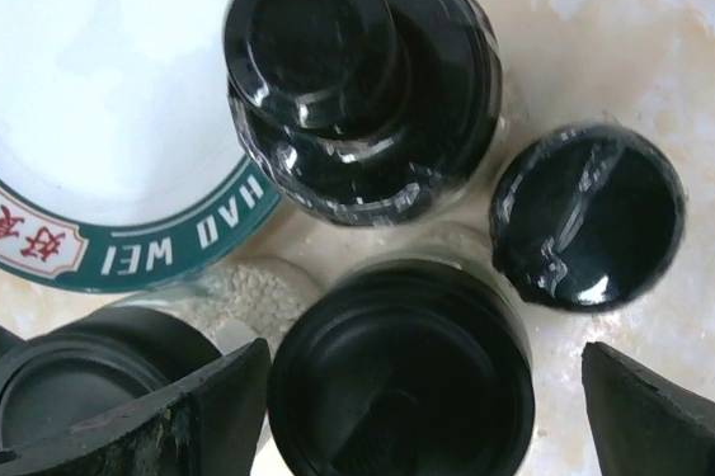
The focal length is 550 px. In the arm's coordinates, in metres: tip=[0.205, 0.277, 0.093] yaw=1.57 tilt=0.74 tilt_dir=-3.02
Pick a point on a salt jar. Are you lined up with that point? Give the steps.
Salt jar: at (400, 380)
Where the gripper would land if lowered straight down: (425, 354)
Gap right in the image ≈ -0.003 m
Gap up in the image ≈ 0.001 m
Image right, in the arm's axes = (cos(yaw), sin(yaw)) = (cos(1.57), sin(1.57)) = (0.001, 1.000)
Image up, in the arm's axes = (-sin(yaw), cos(yaw)) = (-1.000, 0.001)
Move = gap right × image right + gap up × image up = -0.003 × (0.001, 1.000) + 0.001 × (-1.000, 0.001) = (-0.001, -0.003) m
Target = tip + move = (0.205, 0.277) + (-0.001, -0.003) = (0.204, 0.274) m
Distance to move = √((-0.001)² + (-0.003)²) = 0.003 m
Lined up (within 0.02 m)? 0.003 < 0.02, so yes
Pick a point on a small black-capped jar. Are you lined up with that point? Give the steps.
Small black-capped jar: at (366, 71)
Where the gripper would land if lowered straight down: (425, 354)
Gap right in the image ≈ -0.001 m
Gap up in the image ≈ 0.059 m
Image right, in the arm's axes = (cos(yaw), sin(yaw)) = (cos(1.57), sin(1.57)) = (0.001, 1.000)
Image up, in the arm's axes = (-sin(yaw), cos(yaw)) = (-1.000, 0.001)
Move = gap right × image right + gap up × image up = -0.001 × (0.001, 1.000) + 0.059 × (-1.000, 0.001) = (-0.059, -0.001) m
Target = tip + move = (0.205, 0.277) + (-0.059, -0.001) = (0.146, 0.276) m
Distance to move = √((-0.059)² + (-0.001)²) = 0.059 m
Lined up (within 0.02 m)? 0.059 ≥ 0.02, so no
